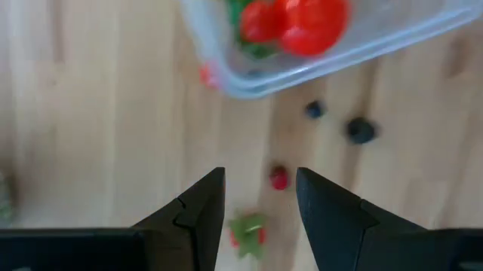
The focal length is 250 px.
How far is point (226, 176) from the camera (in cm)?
22.4
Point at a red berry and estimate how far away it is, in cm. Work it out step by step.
Pixel: (279, 178)
Opposite edges: (279, 164), (279, 190)
Size in pixels = 190 - 164 = 26 px
Physical size ~ 2.3 cm
Distance = focal length * physical size / size in pixels = 250 * 2.3 / 26 = 22.1 cm
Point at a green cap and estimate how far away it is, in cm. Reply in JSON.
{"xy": [247, 227], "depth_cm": 23.2}
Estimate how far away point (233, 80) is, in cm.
20.7
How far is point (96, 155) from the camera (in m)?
0.219
